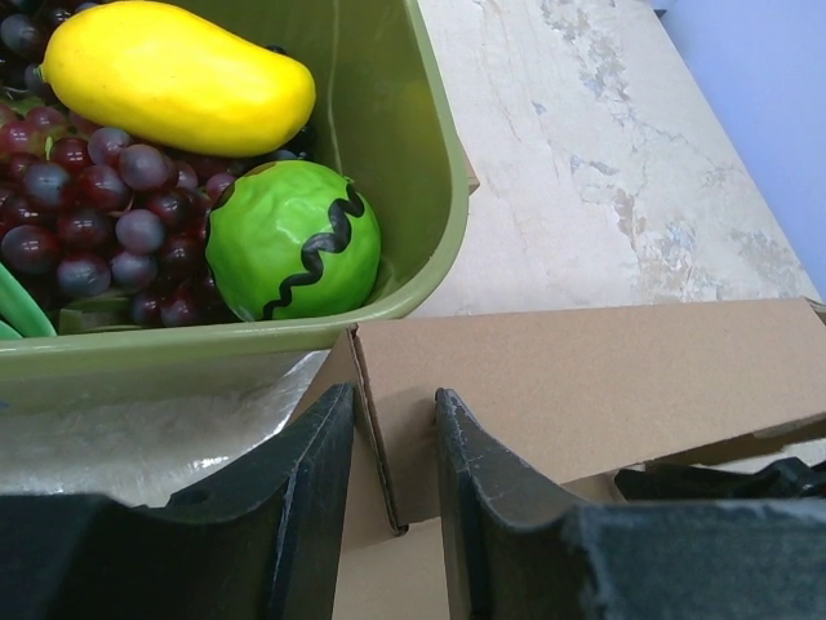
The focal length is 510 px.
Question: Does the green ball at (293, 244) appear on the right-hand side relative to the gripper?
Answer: No.

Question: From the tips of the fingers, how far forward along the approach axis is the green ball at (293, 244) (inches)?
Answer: 3 inches.

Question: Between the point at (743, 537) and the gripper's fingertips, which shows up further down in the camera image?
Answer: The point at (743, 537).

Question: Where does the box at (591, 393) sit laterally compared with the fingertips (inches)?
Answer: 3 inches to the right.

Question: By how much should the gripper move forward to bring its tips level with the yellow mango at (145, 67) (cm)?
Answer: 15 centimeters.

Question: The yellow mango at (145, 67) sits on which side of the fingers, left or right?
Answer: Left.

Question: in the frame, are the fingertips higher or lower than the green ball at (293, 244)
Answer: Lower.

